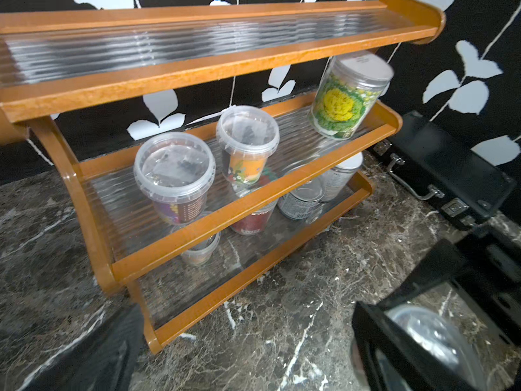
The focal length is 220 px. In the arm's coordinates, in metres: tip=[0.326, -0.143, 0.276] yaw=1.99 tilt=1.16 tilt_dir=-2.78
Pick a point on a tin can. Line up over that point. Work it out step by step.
Tin can: pixel (298, 202)
Spot straight below the gripper: (221, 360)
Gap right in the image ≈ 0.115 m
Gap up in the image ≈ 0.206 m
Image right, in the arm's axes = (cos(yaw), sin(yaw)) = (cos(1.99), sin(1.99)) = (-0.407, 0.913)
Image up, in the arm's axes = (-sin(yaw), cos(yaw)) = (-0.913, -0.407)
Move = gap right · image right + gap up · image up = 0.115 · (-0.407, 0.913) + 0.206 · (-0.913, -0.407) = (-0.235, 0.021) m
Target = tip + move = (0.326, -0.143) + (-0.235, 0.021) = (0.091, -0.122) m
Length of the move = √((-0.235)² + 0.021²) = 0.236 m
Already lined up (within 0.02 m)? 0.236 ≥ 0.02, so no
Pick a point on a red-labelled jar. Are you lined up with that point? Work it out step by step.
Red-labelled jar: pixel (250, 225)
Spot straight below the gripper: (221, 360)
Gap right in the image ≈ 0.033 m
Gap up in the image ≈ 0.168 m
Image right, in the arm's axes = (cos(yaw), sin(yaw)) = (cos(1.99), sin(1.99)) = (-0.407, 0.913)
Image up, in the arm's axes = (-sin(yaw), cos(yaw)) = (-0.913, -0.407)
Move = gap right · image right + gap up · image up = 0.033 · (-0.407, 0.913) + 0.168 · (-0.913, -0.407) = (-0.167, -0.038) m
Target = tip + move = (0.326, -0.143) + (-0.167, -0.038) = (0.159, -0.181) m
Length of the move = √((-0.167)² + (-0.038)²) = 0.171 m
Lined up (within 0.02 m)? 0.171 ≥ 0.02, so no
